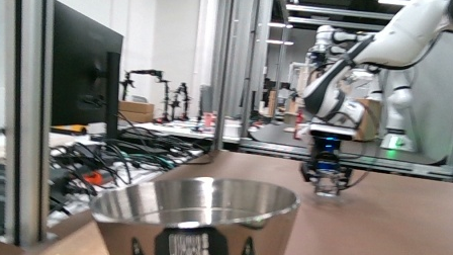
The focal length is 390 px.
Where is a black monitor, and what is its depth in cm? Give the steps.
Location: (87, 48)
Edges: (85, 125), (88, 18)
Size in pixels = sqrt((88 - 85)^2 + (125 - 18)^2) = 107 px
True size ≈ 31.7 cm
Depth = focal length * true size / size in pixels = 390 * 31.7 / 107 = 115.5 cm
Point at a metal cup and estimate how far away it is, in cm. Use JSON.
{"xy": [195, 245], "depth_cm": 7.3}
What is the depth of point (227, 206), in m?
0.13
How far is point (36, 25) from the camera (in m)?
0.47
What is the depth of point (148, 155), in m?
1.25
